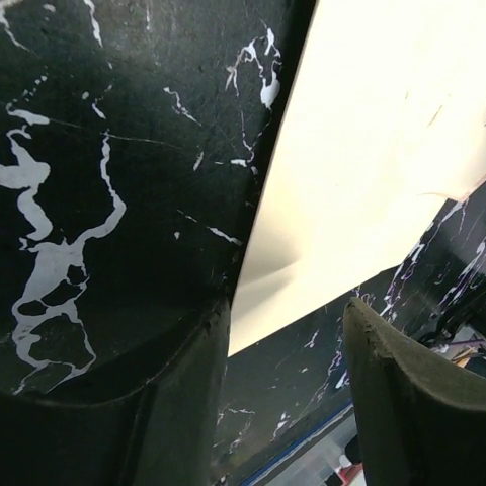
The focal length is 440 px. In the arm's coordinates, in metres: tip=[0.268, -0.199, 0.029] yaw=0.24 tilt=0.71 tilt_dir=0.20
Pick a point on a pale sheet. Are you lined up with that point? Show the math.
Pale sheet: pixel (398, 134)
Going straight down, the gripper lands at: (263, 278)
Error right in the image: about 0.062 m
Error up in the image: about 0.032 m
Image right, in the arm's axes = (cos(yaw), sin(yaw)) = (cos(0.24), sin(0.24)) = (0.971, 0.238)
Image up, in the arm's axes = (-sin(yaw), cos(yaw)) = (-0.238, 0.971)
Move = error right * image right + error up * image up = 0.062 * (0.971, 0.238) + 0.032 * (-0.238, 0.971) = (0.053, 0.046) m
Goal = tip + move = (0.268, -0.199) + (0.053, 0.046) = (0.321, -0.153) m
Length of the move = sqrt(0.053^2 + 0.046^2) = 0.070 m
Lined up (within 0.02 m)? 0.070 >= 0.02, so no
